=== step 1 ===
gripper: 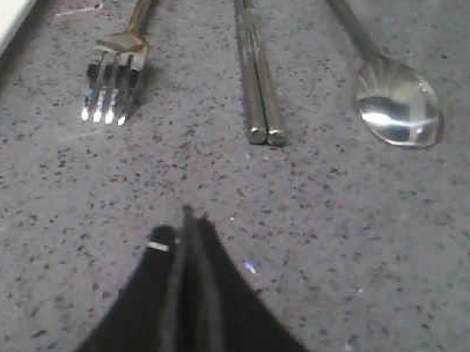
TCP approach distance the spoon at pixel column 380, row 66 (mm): 160
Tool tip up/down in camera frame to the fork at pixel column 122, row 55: up
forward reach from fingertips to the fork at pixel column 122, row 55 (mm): 127
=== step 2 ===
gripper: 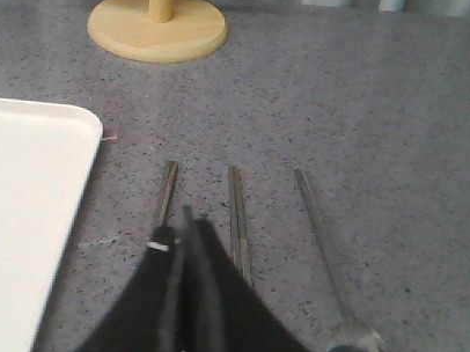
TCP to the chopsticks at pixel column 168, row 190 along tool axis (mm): 261
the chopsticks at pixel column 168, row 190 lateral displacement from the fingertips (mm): left 9
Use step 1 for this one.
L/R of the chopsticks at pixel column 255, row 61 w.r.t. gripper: right
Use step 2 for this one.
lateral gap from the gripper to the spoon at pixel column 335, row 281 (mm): right 94
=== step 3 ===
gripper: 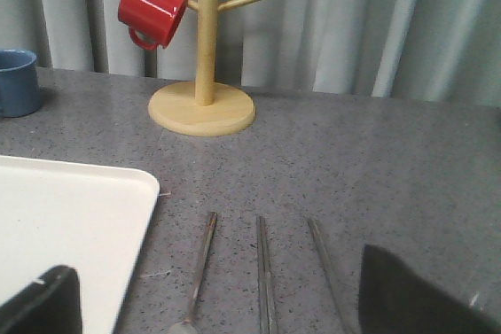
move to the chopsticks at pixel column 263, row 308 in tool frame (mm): right 34; down 146; forward 184
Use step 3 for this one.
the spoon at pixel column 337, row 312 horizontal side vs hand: right
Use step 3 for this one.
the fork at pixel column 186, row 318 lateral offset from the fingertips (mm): left 25
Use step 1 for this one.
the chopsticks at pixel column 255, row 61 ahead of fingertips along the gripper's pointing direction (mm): 159
